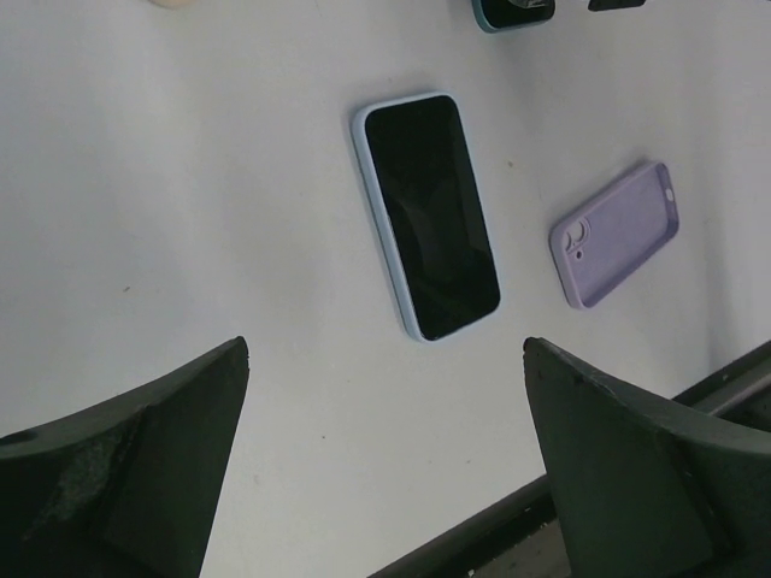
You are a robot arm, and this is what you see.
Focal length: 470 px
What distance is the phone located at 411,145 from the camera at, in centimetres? Around 28.2 centimetres.
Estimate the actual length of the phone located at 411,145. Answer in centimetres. Around 14.8 centimetres.
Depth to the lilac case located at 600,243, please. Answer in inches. Around 15.4 inches.
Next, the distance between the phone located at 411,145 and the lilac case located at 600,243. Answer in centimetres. Around 20.1 centimetres.
